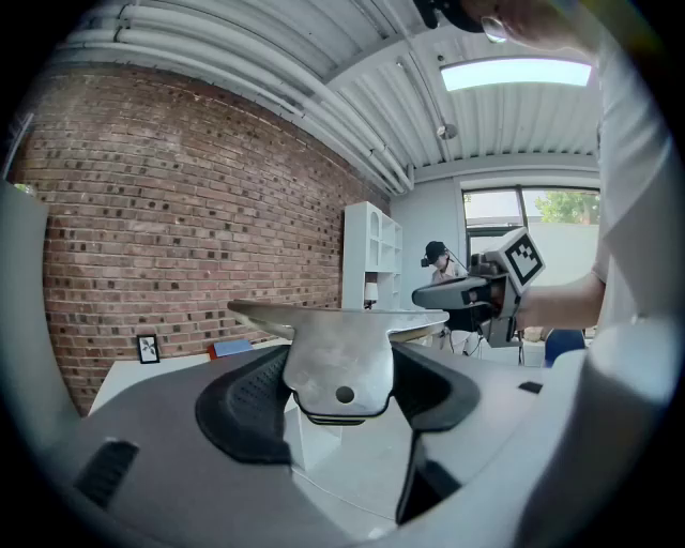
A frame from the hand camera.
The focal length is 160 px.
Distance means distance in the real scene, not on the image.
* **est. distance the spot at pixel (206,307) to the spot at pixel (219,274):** 210 mm
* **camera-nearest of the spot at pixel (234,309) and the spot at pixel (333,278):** the spot at pixel (234,309)
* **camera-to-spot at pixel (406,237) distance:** 2442 mm
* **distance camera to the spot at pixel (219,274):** 815 mm
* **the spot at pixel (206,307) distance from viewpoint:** 750 mm
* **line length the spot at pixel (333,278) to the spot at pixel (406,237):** 1532 mm
